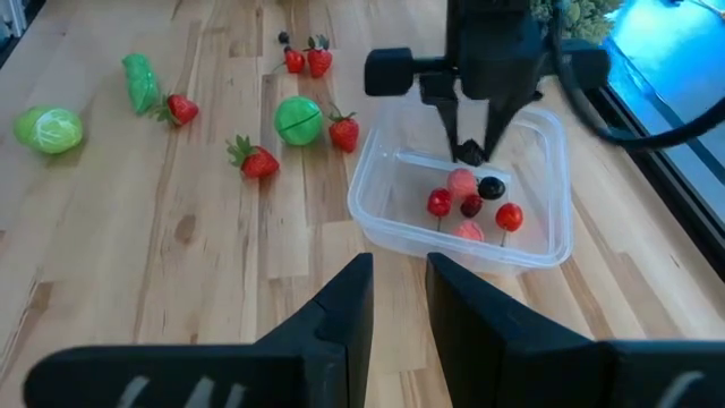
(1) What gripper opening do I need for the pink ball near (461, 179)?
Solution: 2.8 cm
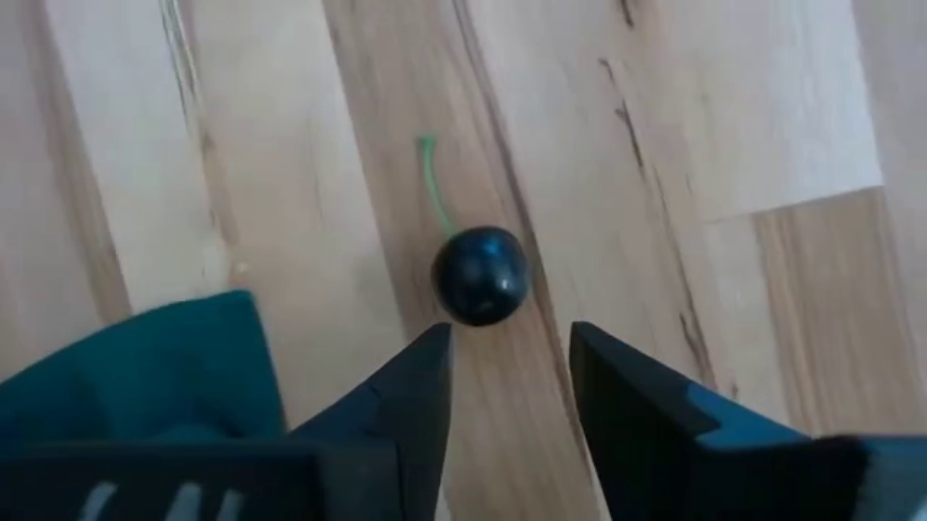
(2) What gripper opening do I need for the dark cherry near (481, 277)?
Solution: 2.4 cm
